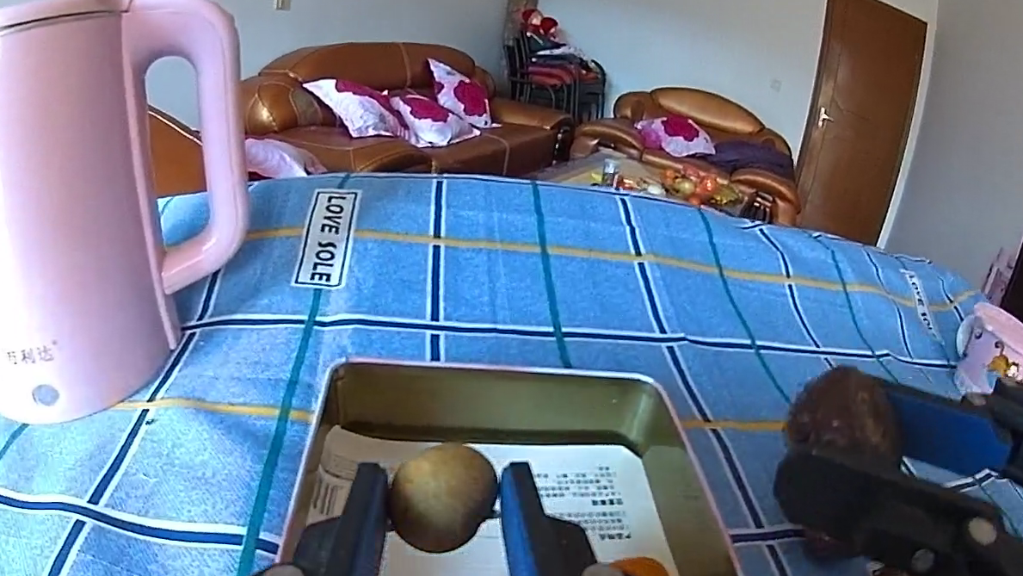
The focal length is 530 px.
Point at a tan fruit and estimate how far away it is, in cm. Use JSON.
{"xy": [440, 497], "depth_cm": 11.1}
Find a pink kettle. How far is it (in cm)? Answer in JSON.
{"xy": [34, 96], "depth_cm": 15.9}
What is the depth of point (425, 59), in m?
2.835
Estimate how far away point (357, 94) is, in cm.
209.8
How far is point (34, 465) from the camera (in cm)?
19.9
